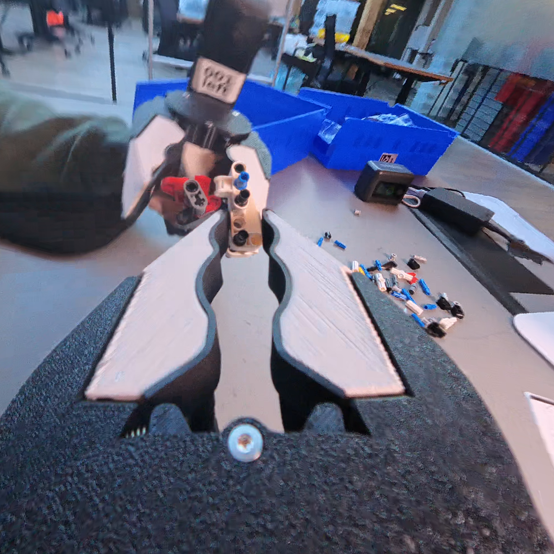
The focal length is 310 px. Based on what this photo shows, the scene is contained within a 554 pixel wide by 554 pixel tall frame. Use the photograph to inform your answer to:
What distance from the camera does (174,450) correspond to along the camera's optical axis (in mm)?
53

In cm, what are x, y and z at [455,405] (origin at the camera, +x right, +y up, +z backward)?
(3.5, -2.5, -6.8)

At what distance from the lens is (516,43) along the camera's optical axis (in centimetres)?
394.7

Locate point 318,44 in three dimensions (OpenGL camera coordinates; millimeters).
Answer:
(511, 2974, -3674)

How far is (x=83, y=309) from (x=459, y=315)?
0.370m

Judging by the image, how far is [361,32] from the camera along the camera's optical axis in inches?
181.46

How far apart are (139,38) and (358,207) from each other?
5640 millimetres

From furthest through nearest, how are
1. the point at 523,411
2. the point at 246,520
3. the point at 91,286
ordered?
1. the point at 523,411
2. the point at 91,286
3. the point at 246,520

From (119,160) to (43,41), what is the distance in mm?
5124

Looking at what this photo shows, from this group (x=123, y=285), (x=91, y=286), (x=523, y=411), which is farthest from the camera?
(x=523, y=411)

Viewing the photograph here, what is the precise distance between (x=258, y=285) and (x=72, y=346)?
0.250 metres

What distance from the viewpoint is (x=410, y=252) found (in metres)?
0.443

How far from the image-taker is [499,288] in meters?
0.426

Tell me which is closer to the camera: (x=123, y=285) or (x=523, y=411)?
(x=123, y=285)

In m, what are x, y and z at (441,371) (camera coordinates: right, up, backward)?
(0.035, -0.020, -0.074)

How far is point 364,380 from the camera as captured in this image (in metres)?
0.071

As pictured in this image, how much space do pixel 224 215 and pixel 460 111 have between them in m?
6.178

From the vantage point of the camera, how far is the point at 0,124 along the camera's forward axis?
0.924 ft

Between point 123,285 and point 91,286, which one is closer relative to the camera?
point 123,285

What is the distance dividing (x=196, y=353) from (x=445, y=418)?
52 mm

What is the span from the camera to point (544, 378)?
12.84 inches

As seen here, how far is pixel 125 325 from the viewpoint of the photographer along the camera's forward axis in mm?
76
